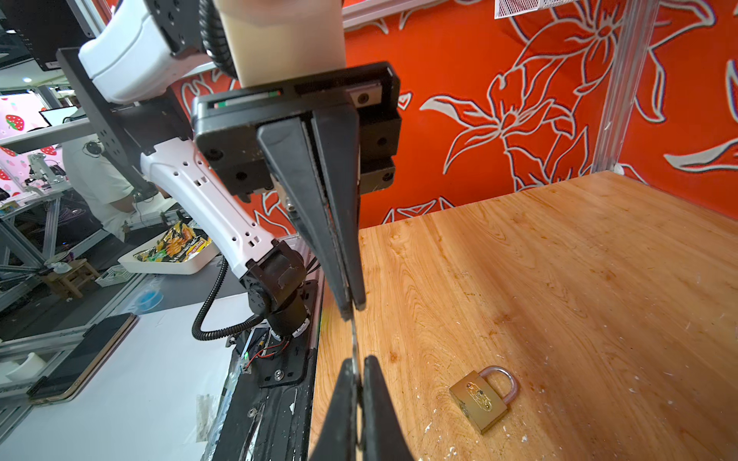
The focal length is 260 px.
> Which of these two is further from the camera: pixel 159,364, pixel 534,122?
pixel 534,122
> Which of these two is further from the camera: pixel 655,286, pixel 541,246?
pixel 541,246
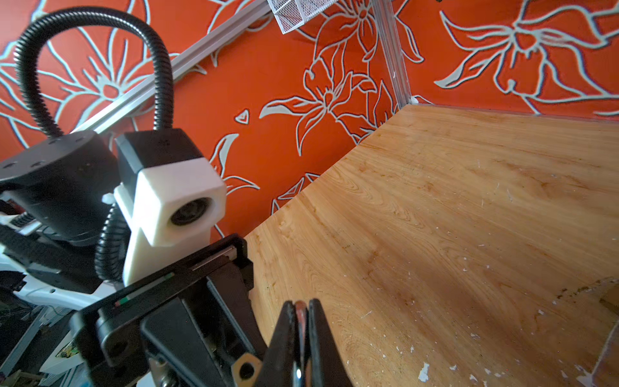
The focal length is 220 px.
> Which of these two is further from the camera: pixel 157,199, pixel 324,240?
pixel 324,240
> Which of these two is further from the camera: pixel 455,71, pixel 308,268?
pixel 455,71
